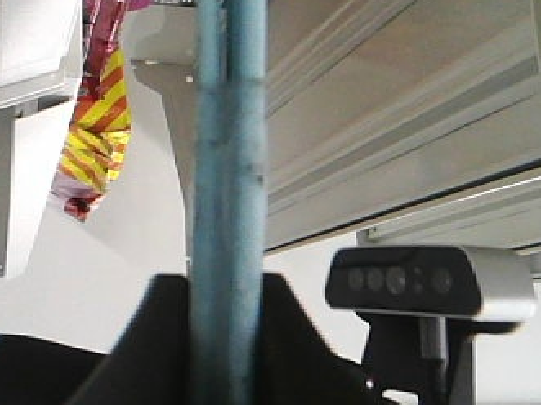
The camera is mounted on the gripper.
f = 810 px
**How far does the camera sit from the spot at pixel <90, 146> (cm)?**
60.3 cm

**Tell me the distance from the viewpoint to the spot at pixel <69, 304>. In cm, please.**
133.1 cm

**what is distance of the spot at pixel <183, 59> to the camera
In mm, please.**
1323 mm

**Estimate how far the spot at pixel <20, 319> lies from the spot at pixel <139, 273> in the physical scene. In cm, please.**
20.7 cm

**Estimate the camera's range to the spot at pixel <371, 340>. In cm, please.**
30.7 cm

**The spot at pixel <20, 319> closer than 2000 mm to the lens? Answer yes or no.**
yes

